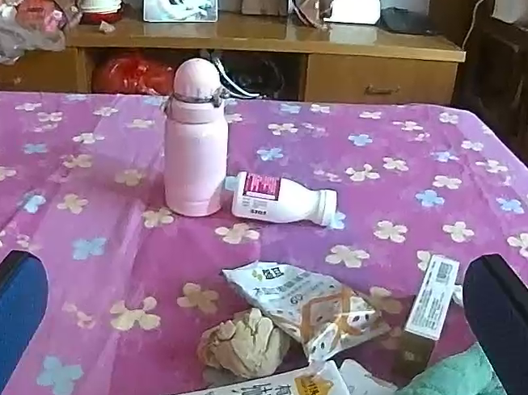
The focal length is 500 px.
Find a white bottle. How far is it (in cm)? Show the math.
Pixel: (282, 198)
Endpoints: (231, 193), (337, 210)
Apparent size = √((337 − 231)² + (210 − 193)²) = 107 px
Real size ≈ 11.3 cm
Depth = focal length × real size ÷ apparent size = 500 × 11.3 ÷ 107 = 52.8 cm
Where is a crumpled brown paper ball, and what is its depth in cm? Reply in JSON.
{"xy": [242, 344], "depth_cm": 32.8}
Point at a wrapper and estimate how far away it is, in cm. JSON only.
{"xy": [302, 307], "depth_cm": 38.6}
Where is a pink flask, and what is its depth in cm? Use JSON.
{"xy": [192, 149], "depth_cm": 50.8}
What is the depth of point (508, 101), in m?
1.54
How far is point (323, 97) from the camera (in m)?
1.59
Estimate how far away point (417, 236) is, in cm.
52.3
